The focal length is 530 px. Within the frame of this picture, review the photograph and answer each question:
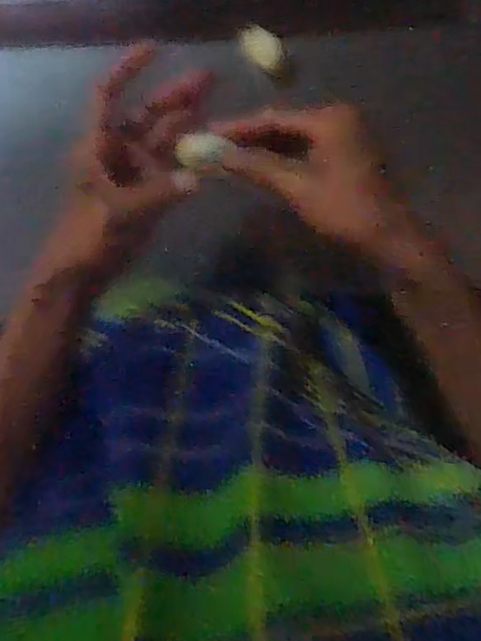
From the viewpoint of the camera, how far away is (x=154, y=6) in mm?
449

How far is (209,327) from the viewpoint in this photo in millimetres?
377

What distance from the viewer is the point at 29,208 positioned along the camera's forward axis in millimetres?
500

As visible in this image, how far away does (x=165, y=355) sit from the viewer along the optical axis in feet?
1.16

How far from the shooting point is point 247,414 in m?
0.33

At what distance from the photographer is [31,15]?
1.371ft

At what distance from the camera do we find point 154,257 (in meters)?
0.46

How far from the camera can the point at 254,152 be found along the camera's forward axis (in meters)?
0.34

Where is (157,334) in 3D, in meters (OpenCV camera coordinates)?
(-0.058, 0.005, 0.365)

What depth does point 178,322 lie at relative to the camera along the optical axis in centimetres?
37.8
